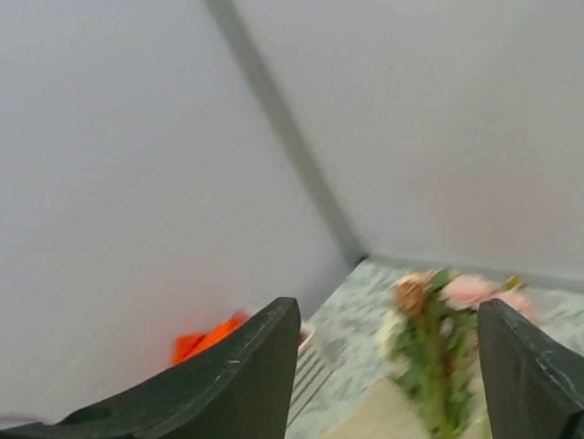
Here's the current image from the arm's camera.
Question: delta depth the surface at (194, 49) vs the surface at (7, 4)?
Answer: Approximately 148 mm.

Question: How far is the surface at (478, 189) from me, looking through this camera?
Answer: Approximately 805 mm.

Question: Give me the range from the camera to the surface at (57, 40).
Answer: Approximately 809 mm.

